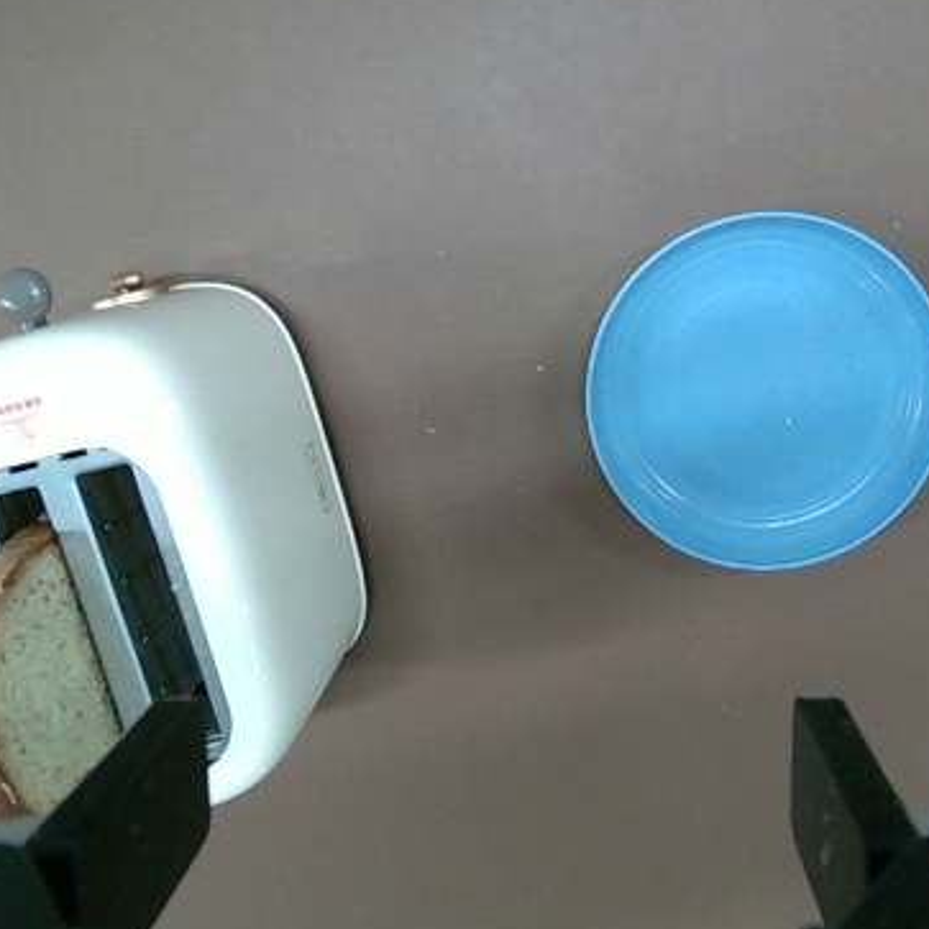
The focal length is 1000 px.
Query: Give a pixel on the slice, and its distance along the optical axis in cm.
Result: x=11, y=679, 37 centimeters
